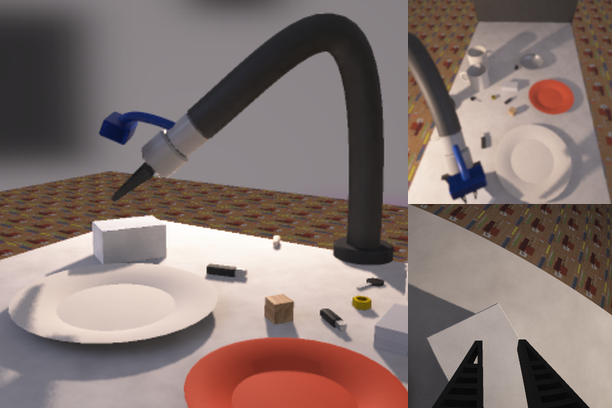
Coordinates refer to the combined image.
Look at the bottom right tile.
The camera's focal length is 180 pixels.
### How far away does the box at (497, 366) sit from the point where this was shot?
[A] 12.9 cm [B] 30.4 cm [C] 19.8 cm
A

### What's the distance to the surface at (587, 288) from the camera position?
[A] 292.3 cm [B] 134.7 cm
B

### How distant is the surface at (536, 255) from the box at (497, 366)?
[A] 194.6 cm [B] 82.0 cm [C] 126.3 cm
C

